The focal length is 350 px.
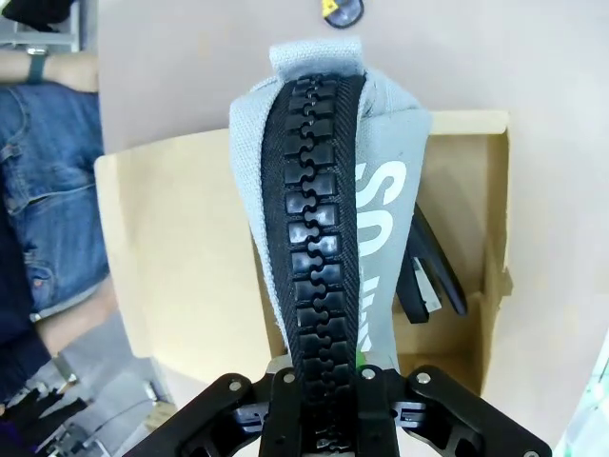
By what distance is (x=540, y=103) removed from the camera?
233mm

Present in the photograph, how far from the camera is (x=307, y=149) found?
85 mm

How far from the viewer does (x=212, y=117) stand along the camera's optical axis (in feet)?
1.062

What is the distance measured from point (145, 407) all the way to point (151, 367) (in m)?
0.460

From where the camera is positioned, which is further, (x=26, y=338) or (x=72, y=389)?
(x=72, y=389)

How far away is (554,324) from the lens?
0.933 feet

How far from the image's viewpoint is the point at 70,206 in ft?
1.337

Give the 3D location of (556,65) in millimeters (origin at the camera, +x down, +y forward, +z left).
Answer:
(-146, 217, -218)

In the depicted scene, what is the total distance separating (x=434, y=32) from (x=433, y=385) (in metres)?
0.271

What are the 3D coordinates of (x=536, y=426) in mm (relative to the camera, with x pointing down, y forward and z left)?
(247, 323, -298)

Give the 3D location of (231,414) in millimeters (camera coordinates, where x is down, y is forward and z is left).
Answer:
(55, 93, 22)

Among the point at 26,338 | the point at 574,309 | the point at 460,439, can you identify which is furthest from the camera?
the point at 26,338

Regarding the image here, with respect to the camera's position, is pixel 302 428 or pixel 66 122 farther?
pixel 66 122

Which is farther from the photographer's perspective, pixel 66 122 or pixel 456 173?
pixel 66 122

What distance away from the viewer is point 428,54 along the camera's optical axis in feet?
0.824

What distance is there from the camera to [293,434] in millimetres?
79

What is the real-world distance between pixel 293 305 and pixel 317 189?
0.031 m

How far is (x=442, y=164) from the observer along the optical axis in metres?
0.277

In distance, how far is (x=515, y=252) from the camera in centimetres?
27.9

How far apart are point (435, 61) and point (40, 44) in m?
1.888

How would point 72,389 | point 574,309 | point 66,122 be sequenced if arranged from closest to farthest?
point 574,309 < point 66,122 < point 72,389

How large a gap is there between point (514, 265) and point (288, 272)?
27.9cm

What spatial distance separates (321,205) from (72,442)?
4108mm
